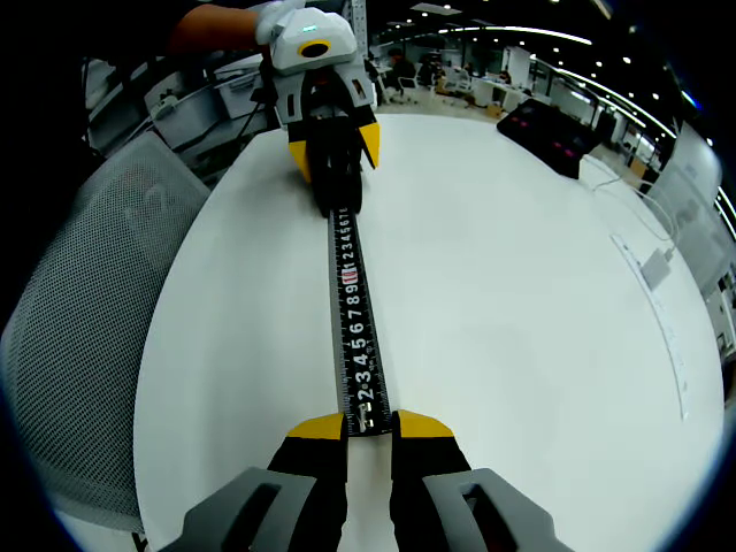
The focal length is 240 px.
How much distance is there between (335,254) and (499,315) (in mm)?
132

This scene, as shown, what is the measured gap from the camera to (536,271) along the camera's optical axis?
0.179 metres

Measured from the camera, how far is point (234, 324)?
0.162 meters

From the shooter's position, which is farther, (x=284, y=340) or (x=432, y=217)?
(x=432, y=217)

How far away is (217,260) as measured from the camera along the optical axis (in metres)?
0.202

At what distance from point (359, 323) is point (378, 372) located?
3.4 cm

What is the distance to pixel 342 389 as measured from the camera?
0.136m

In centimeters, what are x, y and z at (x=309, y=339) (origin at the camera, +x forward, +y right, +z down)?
(15.5, -4.0, 3.1)

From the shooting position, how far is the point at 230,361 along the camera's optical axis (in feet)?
0.476

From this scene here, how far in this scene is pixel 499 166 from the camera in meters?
0.292

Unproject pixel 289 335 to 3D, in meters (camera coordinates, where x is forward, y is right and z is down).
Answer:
(0.157, -0.055, 0.029)

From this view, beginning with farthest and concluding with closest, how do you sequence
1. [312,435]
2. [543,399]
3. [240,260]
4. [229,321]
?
[240,260], [229,321], [543,399], [312,435]

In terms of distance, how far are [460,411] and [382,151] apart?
1.118 ft

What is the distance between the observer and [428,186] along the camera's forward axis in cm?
25.1

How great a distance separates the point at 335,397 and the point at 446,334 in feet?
0.266

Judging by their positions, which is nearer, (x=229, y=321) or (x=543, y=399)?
(x=543, y=399)

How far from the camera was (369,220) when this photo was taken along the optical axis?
0.724 feet

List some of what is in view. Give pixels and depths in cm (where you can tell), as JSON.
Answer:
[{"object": "numbered blade", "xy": [354, 328], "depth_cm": 14.9}, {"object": "grey mesh chair", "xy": [81, 332]}, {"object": "case", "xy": [335, 173], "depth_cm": 20.4}]
